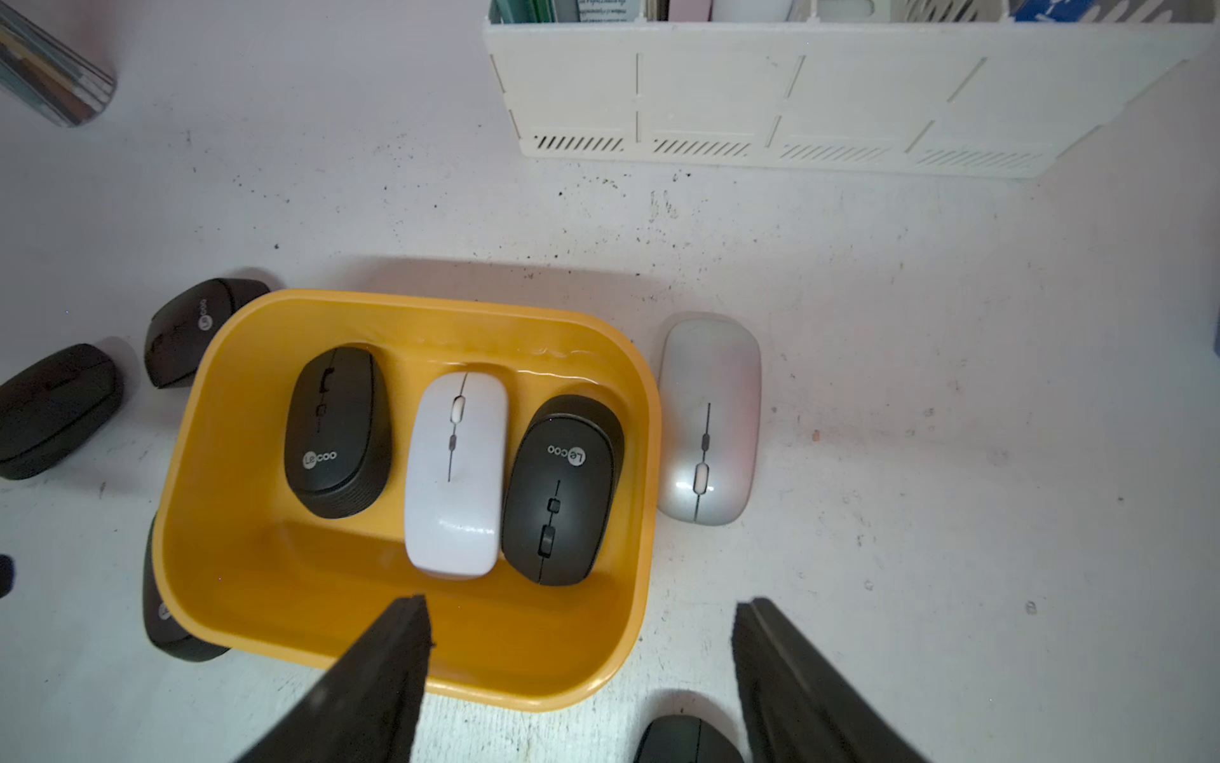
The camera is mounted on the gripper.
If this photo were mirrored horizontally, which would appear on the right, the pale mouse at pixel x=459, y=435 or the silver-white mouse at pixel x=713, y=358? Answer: the pale mouse
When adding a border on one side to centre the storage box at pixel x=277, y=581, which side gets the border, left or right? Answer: left
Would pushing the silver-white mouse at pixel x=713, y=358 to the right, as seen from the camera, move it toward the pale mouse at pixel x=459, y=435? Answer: no
